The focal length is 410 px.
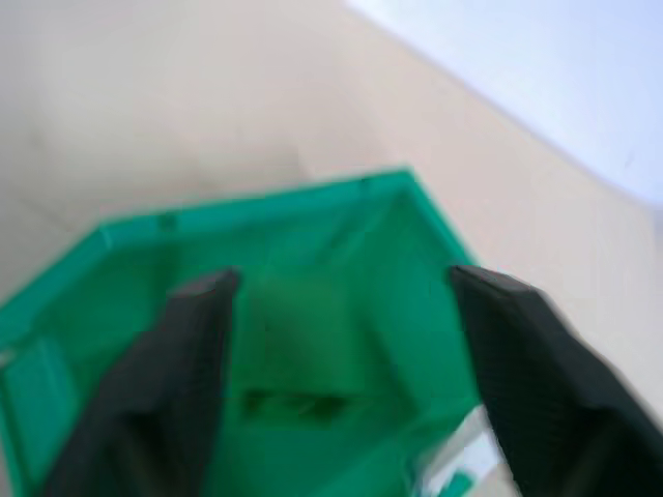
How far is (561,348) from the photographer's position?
65 mm

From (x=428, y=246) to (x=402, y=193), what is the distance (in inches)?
0.98

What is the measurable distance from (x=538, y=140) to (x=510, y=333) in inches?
17.79

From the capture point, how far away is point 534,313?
70mm

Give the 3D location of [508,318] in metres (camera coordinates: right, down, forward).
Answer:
(0.032, 0.013, 0.071)

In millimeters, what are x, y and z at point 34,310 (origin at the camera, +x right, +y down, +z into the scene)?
(-73, 16, 103)

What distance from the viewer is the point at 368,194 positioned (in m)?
0.157

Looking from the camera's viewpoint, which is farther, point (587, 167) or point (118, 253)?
point (587, 167)

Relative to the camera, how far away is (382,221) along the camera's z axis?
7.10 inches

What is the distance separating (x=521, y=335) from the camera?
68 mm

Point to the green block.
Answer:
[296, 352]

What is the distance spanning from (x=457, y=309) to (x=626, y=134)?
0.512 m

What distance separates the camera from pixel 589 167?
0.477 m

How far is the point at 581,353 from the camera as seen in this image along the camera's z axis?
0.211 ft

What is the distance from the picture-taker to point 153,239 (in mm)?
109

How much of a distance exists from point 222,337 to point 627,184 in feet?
1.896
